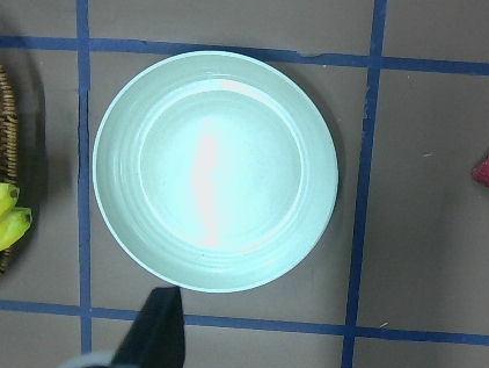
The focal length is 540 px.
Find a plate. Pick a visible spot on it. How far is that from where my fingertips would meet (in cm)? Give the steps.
Where the fingertips would meet: at (344, 297), depth ≈ 15.9 cm
Plate: at (216, 164), depth ≈ 45.4 cm
Ahead = object depth − fingertip depth = 45.4 − 15.9 = 29.5 cm
Right of the fingertips ≈ -8.6 cm
Down from the fingertips ≈ -4.0 cm
Distance = √(ahead² + right² + down²) = √(29.5² + (-8.6)² + (-4.0)²) = 31.0 cm
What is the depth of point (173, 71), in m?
0.428
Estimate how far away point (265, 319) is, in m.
0.487
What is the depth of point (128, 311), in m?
0.489
